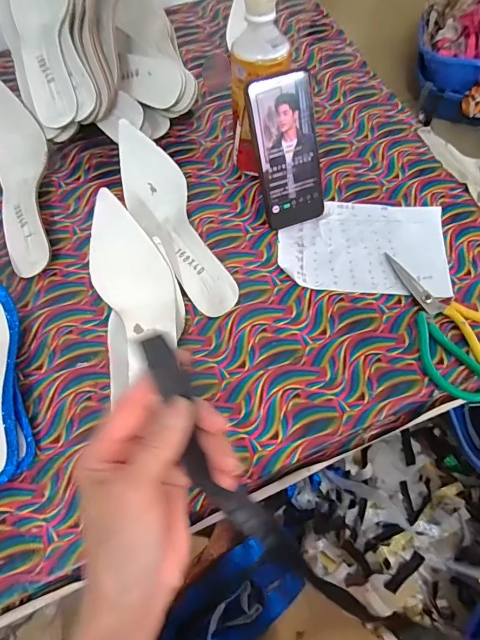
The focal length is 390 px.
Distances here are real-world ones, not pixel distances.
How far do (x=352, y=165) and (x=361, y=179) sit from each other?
27mm

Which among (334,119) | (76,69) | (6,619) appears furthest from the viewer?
(334,119)

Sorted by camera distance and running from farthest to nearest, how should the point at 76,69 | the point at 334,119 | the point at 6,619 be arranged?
the point at 334,119 → the point at 76,69 → the point at 6,619

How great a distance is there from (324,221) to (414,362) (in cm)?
20.6

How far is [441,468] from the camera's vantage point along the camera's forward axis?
1016 millimetres

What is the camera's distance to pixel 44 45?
1.628 ft

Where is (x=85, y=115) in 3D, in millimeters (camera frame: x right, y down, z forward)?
(-191, -251, 484)

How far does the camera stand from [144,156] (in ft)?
1.59

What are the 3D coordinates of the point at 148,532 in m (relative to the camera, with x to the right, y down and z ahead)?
(-0.050, 0.116, 0.215)

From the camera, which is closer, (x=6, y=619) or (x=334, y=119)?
(x=6, y=619)

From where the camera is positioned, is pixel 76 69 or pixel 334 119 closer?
pixel 76 69

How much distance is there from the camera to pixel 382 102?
606 mm

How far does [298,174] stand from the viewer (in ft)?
1.55

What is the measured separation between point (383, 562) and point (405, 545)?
0.219 feet

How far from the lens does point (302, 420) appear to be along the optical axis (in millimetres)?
403

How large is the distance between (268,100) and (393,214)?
0.704 feet

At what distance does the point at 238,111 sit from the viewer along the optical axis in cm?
46.5

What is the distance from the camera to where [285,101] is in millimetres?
433

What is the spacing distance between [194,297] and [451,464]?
0.91m

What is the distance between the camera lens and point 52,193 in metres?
0.52

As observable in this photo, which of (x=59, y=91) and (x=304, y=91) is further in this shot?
(x=59, y=91)

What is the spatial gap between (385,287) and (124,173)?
0.35 m

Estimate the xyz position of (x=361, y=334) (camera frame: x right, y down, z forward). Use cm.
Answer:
(13.8, 1.7, 44.4)
